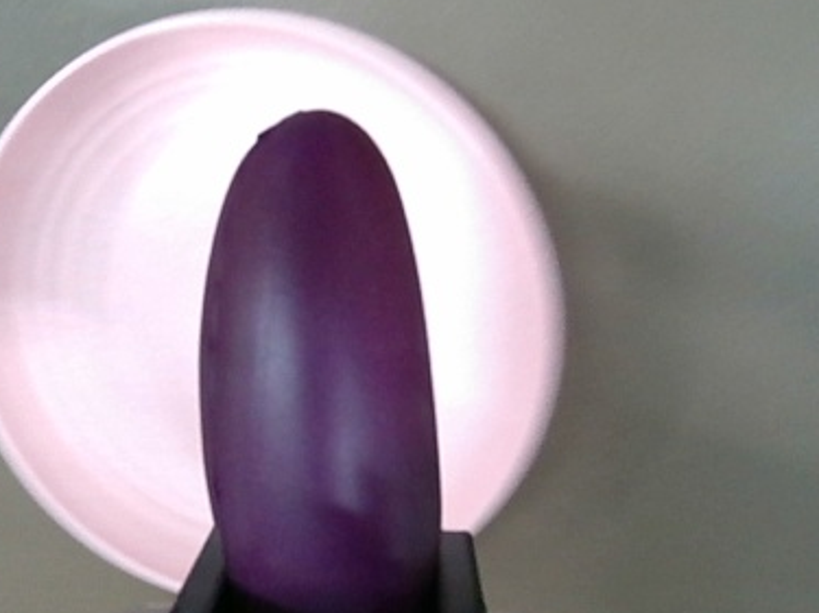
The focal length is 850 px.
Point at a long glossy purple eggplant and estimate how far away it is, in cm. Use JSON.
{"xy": [315, 356], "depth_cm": 12.2}
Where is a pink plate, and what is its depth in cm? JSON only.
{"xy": [103, 182], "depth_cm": 28.1}
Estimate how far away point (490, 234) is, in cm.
26.5
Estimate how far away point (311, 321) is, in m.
0.123
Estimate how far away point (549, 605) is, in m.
0.306
